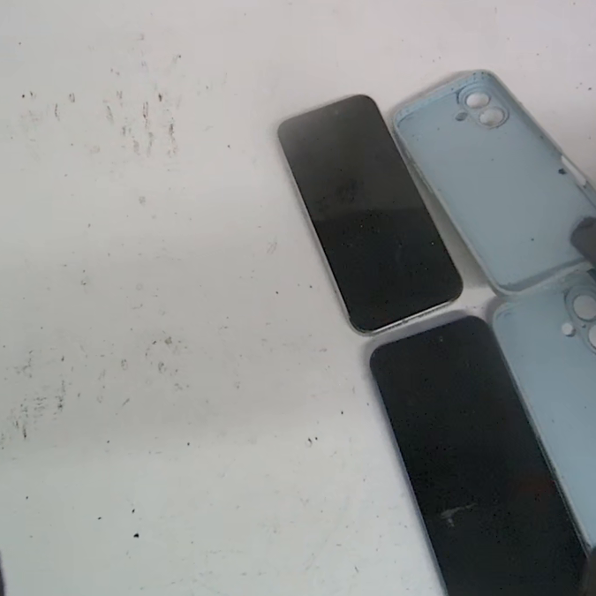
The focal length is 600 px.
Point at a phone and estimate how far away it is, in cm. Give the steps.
Location: (388, 256)
Opposite edges: (327, 104), (411, 315)
Size in pixels = sqrt((411 - 327)^2 + (315 - 104)^2) = 227 px
Physical size: about 14.4 cm
Depth = focal length * physical size / size in pixels = 600 * 14.4 / 227 = 38.1 cm
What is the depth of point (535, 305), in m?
0.344
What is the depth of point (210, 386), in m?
0.337
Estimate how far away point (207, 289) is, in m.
0.361
